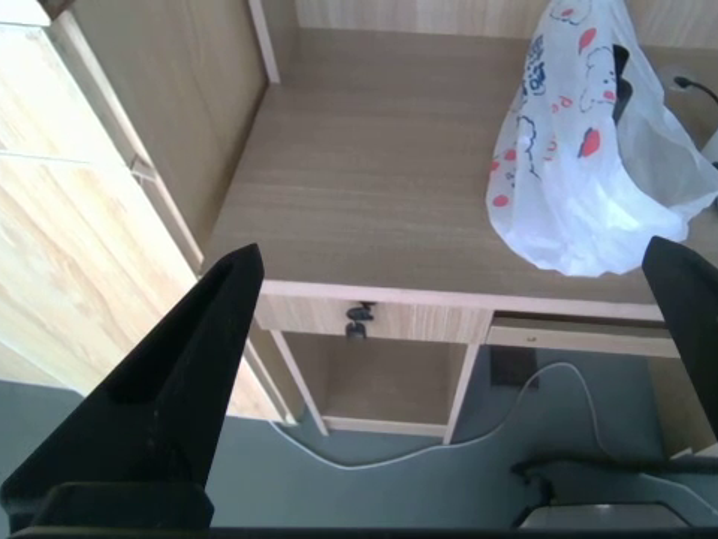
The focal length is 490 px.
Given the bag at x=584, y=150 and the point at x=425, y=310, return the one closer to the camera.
The bag at x=584, y=150
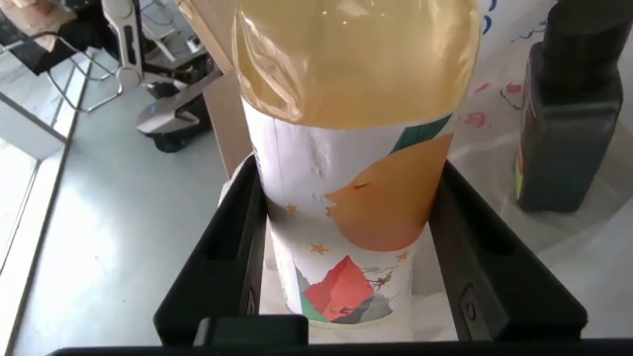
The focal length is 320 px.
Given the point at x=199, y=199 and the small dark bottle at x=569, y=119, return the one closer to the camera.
The small dark bottle at x=569, y=119
